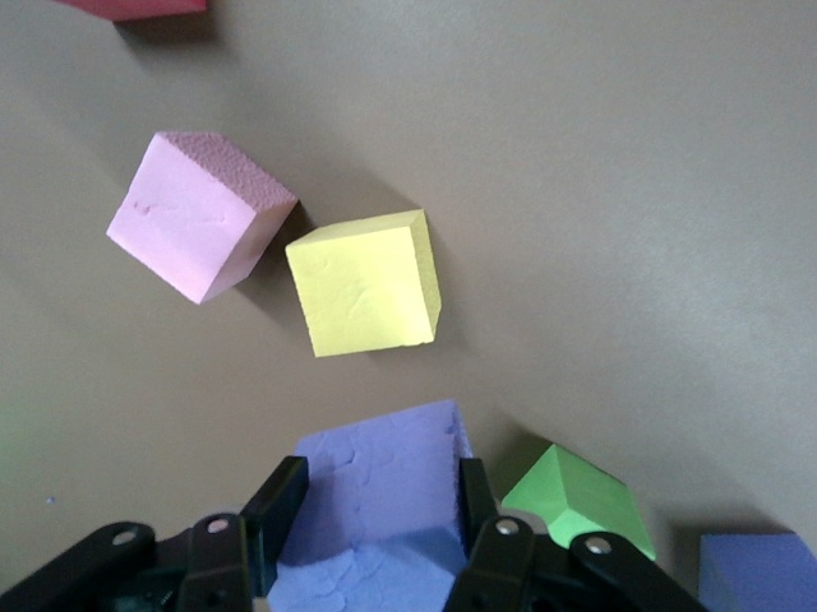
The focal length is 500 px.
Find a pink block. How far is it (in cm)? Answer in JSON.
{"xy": [199, 216], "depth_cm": 24.2}
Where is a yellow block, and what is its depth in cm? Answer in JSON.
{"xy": [364, 274], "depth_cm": 24.1}
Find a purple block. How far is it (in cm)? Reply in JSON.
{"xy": [749, 573], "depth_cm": 30.1}
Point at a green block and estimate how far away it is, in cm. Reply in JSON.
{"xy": [580, 500], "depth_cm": 28.2}
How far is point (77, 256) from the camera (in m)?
0.328
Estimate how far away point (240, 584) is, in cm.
8.7
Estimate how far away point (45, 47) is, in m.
0.285
